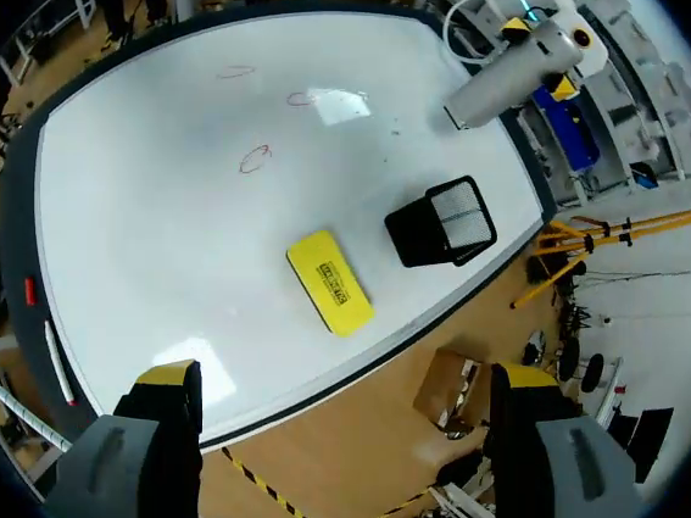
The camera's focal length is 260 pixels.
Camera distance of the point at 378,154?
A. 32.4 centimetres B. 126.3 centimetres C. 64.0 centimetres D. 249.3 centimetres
A.
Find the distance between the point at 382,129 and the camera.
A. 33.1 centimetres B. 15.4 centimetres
A.
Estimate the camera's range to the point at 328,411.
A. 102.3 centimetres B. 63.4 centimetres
A.
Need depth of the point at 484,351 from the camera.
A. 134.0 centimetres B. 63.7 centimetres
A.
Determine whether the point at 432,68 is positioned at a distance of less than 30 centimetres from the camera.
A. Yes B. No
B.
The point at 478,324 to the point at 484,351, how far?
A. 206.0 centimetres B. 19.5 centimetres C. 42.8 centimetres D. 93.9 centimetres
B.
